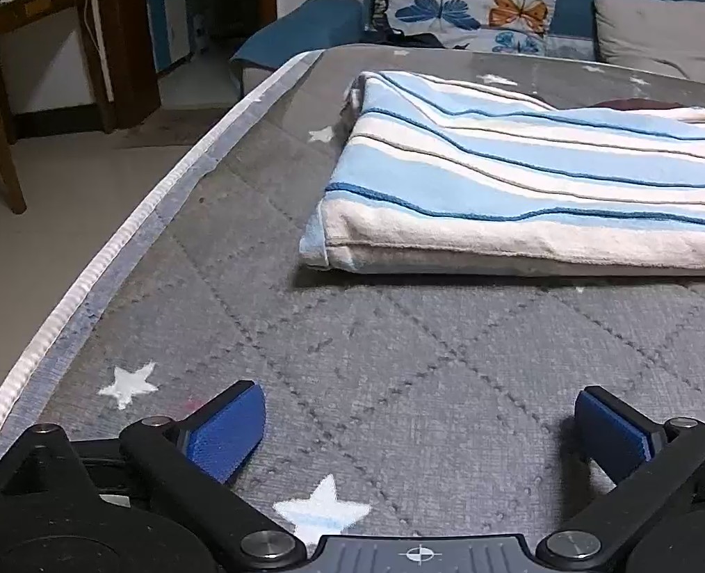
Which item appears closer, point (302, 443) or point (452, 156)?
point (302, 443)

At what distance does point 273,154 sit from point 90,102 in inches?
97.30

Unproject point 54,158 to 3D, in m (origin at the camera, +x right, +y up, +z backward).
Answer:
(-1.466, 0.595, -2.173)

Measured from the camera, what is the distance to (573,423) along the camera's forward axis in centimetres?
15.4

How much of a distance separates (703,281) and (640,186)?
8.2 cm

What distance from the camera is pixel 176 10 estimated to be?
9.421ft

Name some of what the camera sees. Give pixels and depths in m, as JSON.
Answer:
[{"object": "grey star-patterned quilted bench", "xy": [458, 342], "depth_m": 0.188}]

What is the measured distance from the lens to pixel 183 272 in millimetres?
231

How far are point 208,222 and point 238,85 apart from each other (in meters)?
1.134

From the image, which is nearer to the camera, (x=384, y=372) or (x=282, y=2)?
(x=384, y=372)

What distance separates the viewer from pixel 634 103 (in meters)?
0.384

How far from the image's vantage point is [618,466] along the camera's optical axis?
0.351 ft

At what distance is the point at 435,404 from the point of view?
16.7 centimetres

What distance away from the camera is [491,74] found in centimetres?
45.3

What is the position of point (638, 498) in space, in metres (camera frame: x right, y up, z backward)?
(0.044, -0.035, -0.069)

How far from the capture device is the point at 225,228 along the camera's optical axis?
259 millimetres

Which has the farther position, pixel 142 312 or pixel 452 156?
pixel 452 156

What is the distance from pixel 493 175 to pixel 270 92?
0.258 metres
